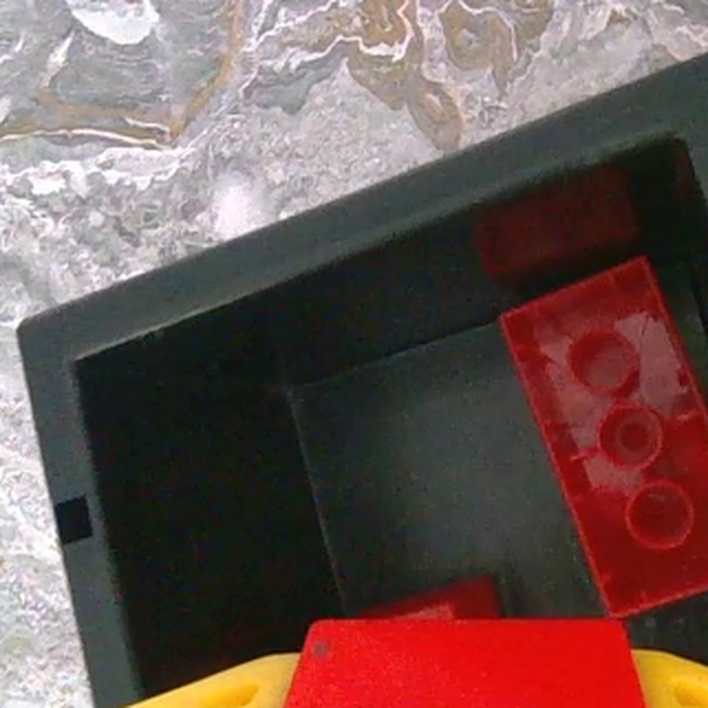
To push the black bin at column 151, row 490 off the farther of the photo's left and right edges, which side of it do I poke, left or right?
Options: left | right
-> left
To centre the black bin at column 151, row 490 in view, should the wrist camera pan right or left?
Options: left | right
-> left
